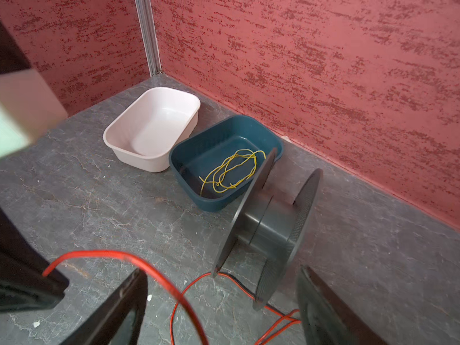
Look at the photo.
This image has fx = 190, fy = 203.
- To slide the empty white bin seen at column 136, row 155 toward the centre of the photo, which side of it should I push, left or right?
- left
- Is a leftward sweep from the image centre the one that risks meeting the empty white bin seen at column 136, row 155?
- yes
